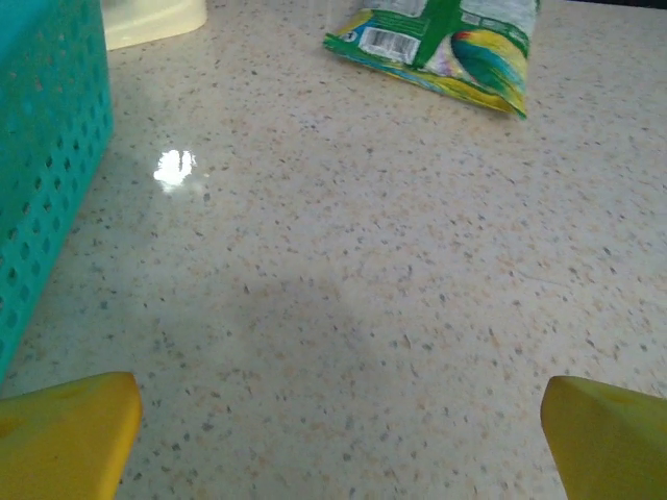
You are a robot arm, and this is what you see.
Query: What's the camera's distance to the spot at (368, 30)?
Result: 26.1cm
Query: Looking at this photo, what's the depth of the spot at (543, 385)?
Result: 17.1cm
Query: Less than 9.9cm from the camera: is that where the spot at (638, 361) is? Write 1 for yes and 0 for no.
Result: 0
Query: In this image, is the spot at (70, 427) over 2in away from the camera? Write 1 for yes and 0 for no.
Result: 1
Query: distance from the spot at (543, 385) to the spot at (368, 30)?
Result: 22.9cm
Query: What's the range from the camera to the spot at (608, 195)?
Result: 23.4cm
